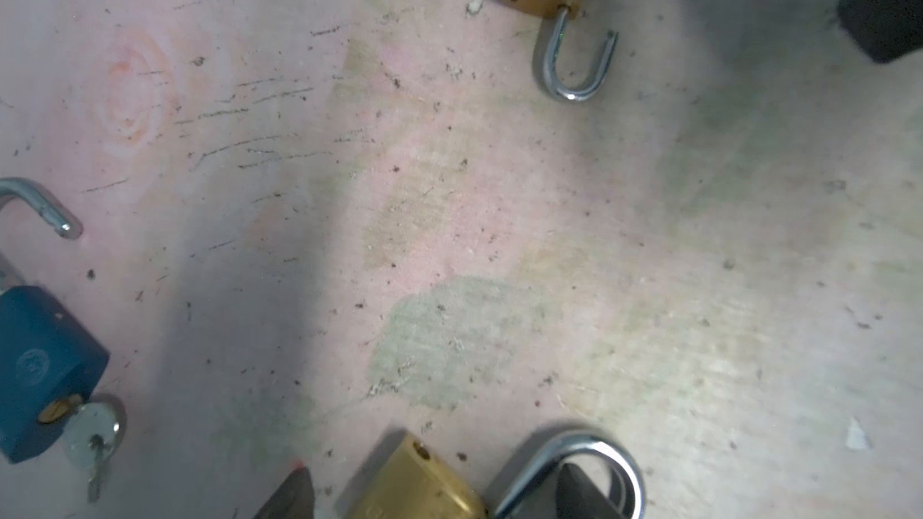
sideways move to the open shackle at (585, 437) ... 4.0 centimetres right
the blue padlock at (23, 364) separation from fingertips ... 12.5 centimetres
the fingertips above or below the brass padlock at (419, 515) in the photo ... above
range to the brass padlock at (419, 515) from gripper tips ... 0.8 centimetres
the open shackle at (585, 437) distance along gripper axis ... 0.6 centimetres
